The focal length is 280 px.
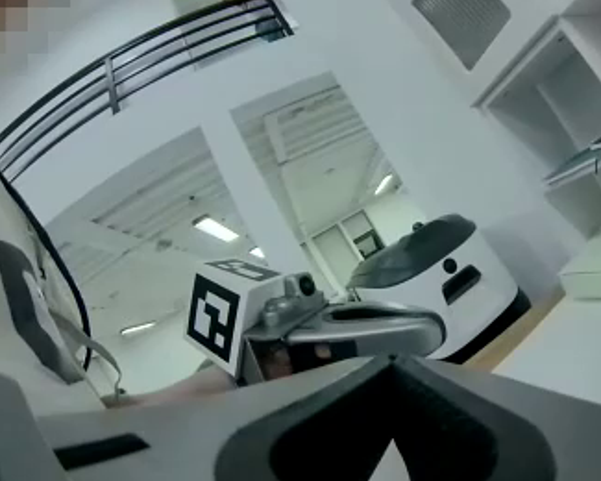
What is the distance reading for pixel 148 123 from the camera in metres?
1.837

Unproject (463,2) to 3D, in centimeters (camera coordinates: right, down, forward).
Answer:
(28.9, -48.8, 38.6)

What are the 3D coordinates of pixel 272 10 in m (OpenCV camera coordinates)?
(-0.390, -2.035, 2.164)

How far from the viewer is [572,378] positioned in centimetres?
24.3

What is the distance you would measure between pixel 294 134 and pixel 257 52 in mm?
1028

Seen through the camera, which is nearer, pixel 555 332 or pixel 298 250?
pixel 555 332

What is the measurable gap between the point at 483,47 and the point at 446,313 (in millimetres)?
759

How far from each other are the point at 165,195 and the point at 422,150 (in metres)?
2.537

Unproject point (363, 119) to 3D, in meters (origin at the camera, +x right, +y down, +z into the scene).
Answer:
(0.385, -0.811, 1.741)

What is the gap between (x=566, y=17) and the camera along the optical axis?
22.5cm

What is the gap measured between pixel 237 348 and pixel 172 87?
2.191 meters

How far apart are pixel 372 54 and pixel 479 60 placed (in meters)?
1.029

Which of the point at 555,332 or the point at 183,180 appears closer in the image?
the point at 555,332

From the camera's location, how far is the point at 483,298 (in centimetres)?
79.2

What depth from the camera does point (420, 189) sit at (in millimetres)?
1501

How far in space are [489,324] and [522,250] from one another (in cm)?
40.3

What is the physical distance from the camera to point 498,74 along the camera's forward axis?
39.8 centimetres

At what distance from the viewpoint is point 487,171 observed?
0.904 metres

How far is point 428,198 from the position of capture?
147.3cm

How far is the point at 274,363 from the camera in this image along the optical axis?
0.182 m

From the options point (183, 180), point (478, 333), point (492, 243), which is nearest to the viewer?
point (478, 333)

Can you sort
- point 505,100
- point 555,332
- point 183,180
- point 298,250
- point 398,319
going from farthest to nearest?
point 183,180
point 298,250
point 505,100
point 555,332
point 398,319

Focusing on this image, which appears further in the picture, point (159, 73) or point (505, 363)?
point (159, 73)
